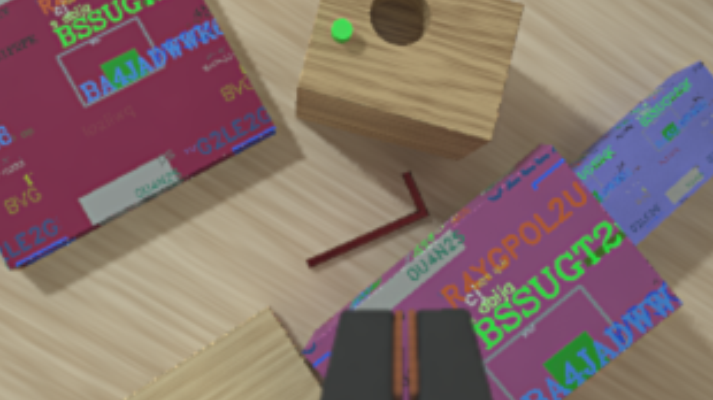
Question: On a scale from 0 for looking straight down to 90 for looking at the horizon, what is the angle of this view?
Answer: 7°

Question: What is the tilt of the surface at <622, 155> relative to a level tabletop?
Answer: 0°

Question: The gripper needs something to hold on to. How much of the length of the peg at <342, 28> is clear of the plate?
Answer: 0.6 centimeters

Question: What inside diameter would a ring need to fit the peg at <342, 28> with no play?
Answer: 0.8 centimeters

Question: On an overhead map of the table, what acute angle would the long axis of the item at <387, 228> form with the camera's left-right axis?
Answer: 24°

